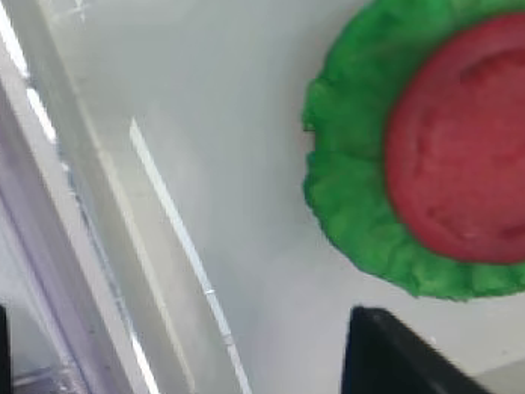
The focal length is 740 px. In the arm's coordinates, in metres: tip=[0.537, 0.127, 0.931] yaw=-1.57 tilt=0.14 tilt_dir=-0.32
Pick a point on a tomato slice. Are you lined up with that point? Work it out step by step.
Tomato slice: pixel (510, 139)
Going straight down, the gripper lands at: (152, 146)
Error right in the picture ≈ 0.114 m
Error up in the picture ≈ 0.007 m
Picture right, in the arm's axes = (cos(yaw), sin(yaw)) = (cos(-1.57), sin(-1.57)) = (0.001, -1.000)
Picture up, in the arm's axes = (-sin(yaw), cos(yaw)) = (1.000, 0.001)
Move = error right * picture right + error up * picture up = 0.114 * (0.001, -1.000) + 0.007 * (1.000, 0.001) = (0.007, -0.114) m
Target = tip + move = (0.537, 0.127) + (0.007, -0.114) = (0.544, 0.013) m
Length of the move = sqrt(0.007^2 + (-0.114)^2) = 0.114 m
Lined up (within 0.02 m)? 0.114 >= 0.02, so no
